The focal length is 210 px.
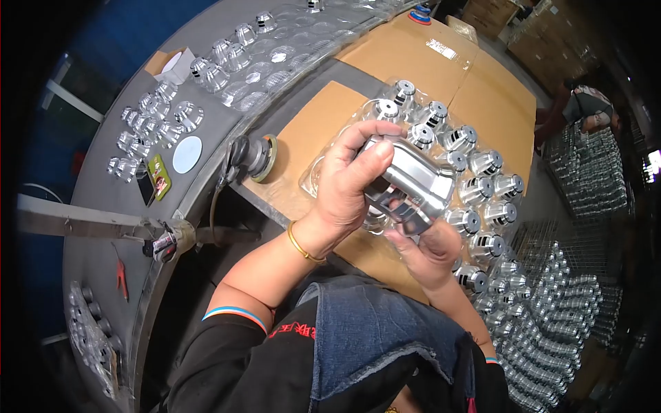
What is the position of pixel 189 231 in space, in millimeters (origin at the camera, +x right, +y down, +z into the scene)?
(-410, 26, 458)

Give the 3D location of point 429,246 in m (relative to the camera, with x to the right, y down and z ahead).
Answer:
(0.086, 0.025, 0.199)

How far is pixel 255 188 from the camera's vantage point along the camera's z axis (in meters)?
0.498

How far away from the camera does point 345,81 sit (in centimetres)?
55.9

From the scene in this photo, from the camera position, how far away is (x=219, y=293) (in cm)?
24.0

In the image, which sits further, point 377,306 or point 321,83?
point 321,83

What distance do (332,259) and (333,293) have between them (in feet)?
0.920

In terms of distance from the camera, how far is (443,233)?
19.4 centimetres

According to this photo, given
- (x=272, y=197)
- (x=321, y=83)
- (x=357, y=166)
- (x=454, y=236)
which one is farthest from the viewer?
(x=321, y=83)

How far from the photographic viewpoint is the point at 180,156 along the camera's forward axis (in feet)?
1.573

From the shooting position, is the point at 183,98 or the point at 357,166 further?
the point at 183,98

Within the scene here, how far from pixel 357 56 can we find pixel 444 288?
710 mm

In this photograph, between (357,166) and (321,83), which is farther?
(321,83)

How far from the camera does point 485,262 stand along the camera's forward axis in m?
0.519

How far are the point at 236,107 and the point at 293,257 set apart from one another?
0.523m

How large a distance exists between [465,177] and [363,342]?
54.0cm

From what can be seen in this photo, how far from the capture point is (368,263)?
1.604 ft

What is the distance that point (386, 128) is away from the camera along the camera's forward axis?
6.98 inches

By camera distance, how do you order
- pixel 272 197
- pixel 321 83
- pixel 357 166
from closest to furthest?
pixel 357 166 < pixel 272 197 < pixel 321 83

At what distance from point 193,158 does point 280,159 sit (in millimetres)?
272

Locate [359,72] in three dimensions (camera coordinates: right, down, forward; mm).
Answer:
(50, -478, 561)

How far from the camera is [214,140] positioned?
49.6 cm

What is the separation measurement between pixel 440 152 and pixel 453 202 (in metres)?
0.142
